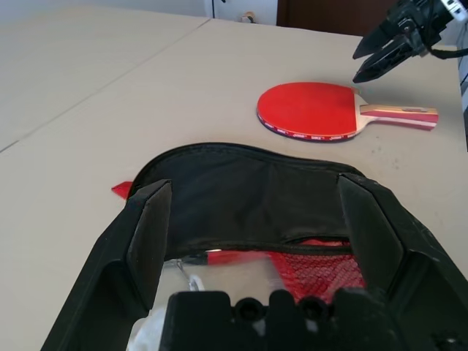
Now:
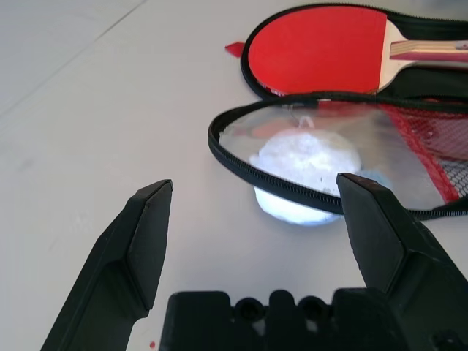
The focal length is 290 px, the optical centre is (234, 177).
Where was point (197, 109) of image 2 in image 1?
[62, 247]
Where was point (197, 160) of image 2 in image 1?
[49, 326]
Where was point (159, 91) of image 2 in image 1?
[15, 225]
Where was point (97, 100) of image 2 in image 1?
out of view
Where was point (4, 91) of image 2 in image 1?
out of view
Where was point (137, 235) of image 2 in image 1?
on the gripper
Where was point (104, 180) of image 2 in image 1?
out of view
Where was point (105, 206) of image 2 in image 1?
out of view
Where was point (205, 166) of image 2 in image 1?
hidden
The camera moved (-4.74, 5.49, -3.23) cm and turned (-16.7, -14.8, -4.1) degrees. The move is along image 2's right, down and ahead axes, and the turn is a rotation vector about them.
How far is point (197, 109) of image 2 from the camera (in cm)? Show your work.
In image 1: (62, 247)
Lens distortion: small
Without the rotation = (62, 247) rotated by (16.7, 14.8, 4.1) degrees = (153, 150)
Parallax in x = 153 - 197 = -44 px
Pixels from centre = 153 - 234 = -81 px
Depth = (focal length · move right - pixels from centre · move ahead) / parallax = (290 · (-4.74) - (-81) · (-3.23)) / (-44) = (-1374.6 - 261.63) / (-44) = -1636.23 / (-44) = 37.2 cm
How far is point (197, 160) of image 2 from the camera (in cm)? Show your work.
In image 1: (49, 326)
Lens distortion: small
Without the rotation = (49, 326) rotated by (16.7, 14.8, 4.1) degrees = (147, 212)
Parallax in y = 212 - 160 = 52 px
Pixels from centre = 212 - 177 = 35 px
Depth = (focal length · move down - pixels from centre · move ahead) / parallax = (290 · 5.49 - 35 · (-3.23)) / 52 = (1592.1 - (-113.05)) / 52 = 1705.15 / 52 = 32.8 cm
